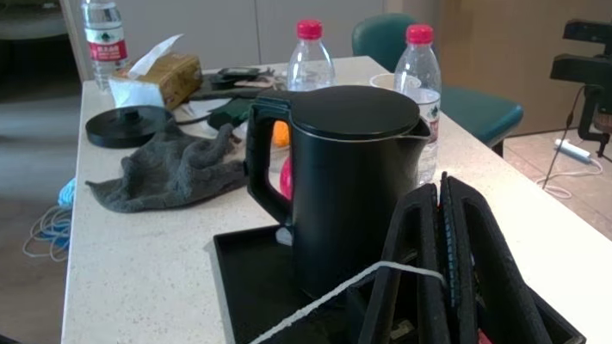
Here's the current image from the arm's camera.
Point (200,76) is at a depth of 1119 millimetres.
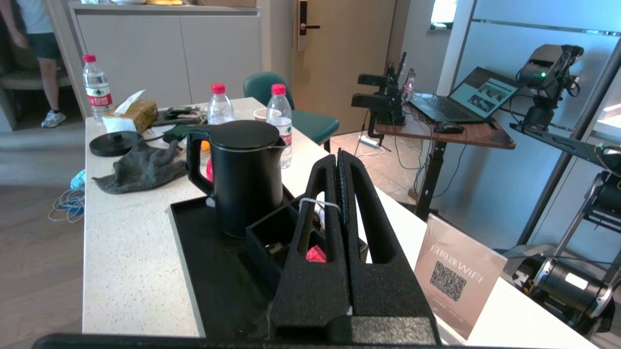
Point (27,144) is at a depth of 2901 millimetres.
